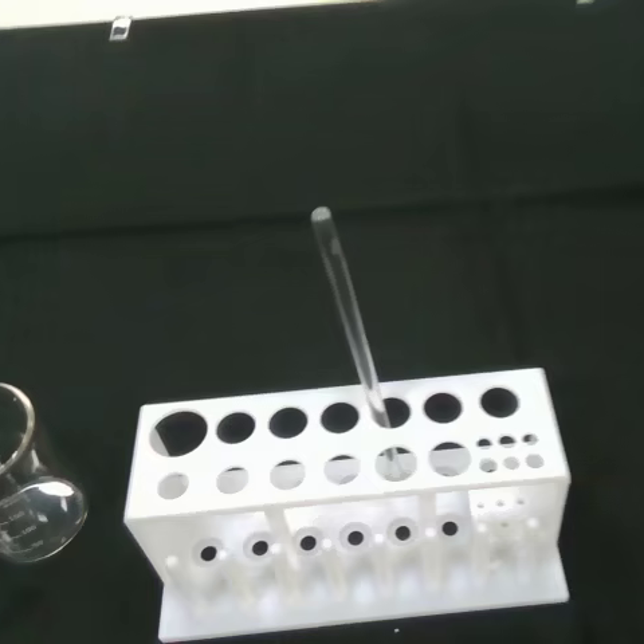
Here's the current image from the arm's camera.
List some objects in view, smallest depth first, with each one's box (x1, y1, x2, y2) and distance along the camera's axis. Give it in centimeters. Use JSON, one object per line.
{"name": "glass stirring rod", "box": [311, 207, 404, 480], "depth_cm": 32.4}
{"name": "white test tube rack", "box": [125, 369, 570, 641], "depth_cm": 50.6}

